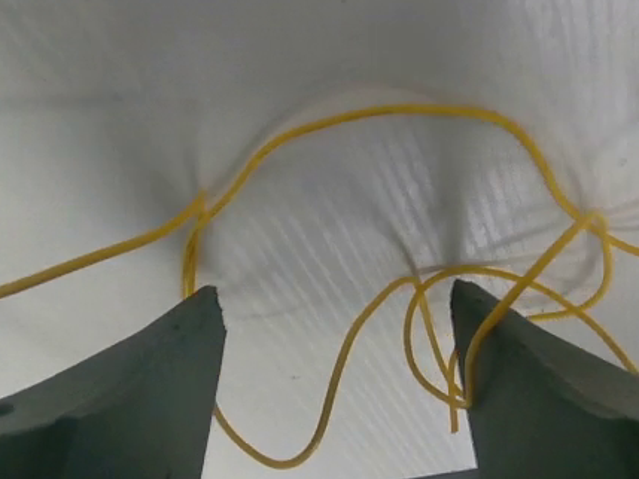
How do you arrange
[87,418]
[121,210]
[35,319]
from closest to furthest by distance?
[87,418] → [121,210] → [35,319]

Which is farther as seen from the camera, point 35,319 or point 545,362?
point 35,319

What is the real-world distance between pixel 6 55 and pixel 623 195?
14.0 cm

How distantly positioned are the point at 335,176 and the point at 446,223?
31mm

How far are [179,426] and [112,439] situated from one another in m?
0.03

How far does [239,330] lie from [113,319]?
37mm

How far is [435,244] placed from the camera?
150mm

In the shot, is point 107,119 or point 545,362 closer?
point 545,362

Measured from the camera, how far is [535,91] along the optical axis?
11.8 cm

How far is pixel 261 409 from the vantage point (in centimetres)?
21.0

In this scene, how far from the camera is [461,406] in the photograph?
19.2cm

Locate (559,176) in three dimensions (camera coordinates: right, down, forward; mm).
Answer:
(56, -15, 133)

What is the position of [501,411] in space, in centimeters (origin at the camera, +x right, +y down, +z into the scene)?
(3.3, 3.1, 10.5)

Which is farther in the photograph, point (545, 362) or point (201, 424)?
point (201, 424)

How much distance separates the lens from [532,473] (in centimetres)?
8.9

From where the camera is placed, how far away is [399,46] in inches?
4.46

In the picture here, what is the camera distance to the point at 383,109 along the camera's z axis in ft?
0.40

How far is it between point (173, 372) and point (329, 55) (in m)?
0.07

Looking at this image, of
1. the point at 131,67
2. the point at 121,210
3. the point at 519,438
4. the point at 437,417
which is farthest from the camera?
the point at 437,417

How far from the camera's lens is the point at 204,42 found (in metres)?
0.12

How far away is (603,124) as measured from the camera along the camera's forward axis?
122 millimetres

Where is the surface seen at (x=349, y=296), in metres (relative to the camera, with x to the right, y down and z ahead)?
(0.009, 0.016, 0.165)

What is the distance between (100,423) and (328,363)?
11.8cm
